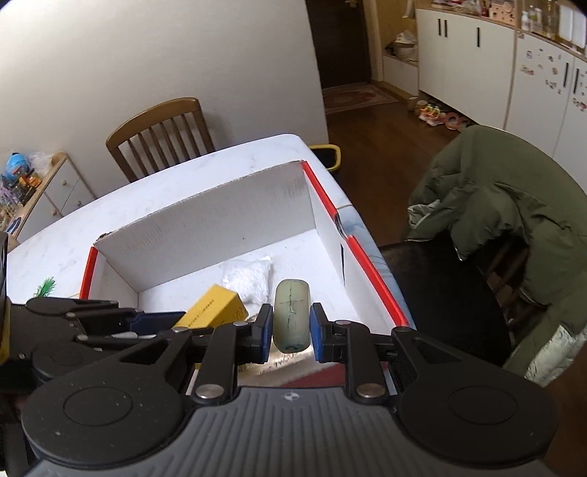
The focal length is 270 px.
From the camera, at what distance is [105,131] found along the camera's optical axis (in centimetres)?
98.4

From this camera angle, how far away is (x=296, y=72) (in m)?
1.063

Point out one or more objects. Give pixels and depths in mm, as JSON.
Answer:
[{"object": "yellow-rimmed bin", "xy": [328, 154], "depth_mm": 1361}, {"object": "pale green cylinder", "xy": [292, 316], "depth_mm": 135}, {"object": "green jacket", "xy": [506, 220], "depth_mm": 411}, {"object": "box", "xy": [206, 217], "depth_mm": 305}, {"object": "wooden chair", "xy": [161, 136], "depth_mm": 1044}]

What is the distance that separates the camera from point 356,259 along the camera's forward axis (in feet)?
0.673

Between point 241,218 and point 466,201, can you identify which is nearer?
point 241,218

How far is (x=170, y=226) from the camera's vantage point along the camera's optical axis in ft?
0.979

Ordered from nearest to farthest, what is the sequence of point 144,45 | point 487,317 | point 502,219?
point 502,219
point 487,317
point 144,45

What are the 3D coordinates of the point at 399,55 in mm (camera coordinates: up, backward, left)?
(1806, -2004, -1041)

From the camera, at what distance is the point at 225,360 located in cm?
7.0

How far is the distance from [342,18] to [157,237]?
2.911 metres

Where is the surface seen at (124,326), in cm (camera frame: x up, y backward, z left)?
(-6.4, -18.2, 13.1)

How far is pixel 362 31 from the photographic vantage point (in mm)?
2152

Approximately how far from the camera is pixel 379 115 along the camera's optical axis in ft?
6.861

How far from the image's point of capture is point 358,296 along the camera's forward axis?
24.8 cm

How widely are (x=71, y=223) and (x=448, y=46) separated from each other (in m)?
2.366

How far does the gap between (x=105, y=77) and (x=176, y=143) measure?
18.99 inches

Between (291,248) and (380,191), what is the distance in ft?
4.163

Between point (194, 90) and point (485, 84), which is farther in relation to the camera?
point (485, 84)
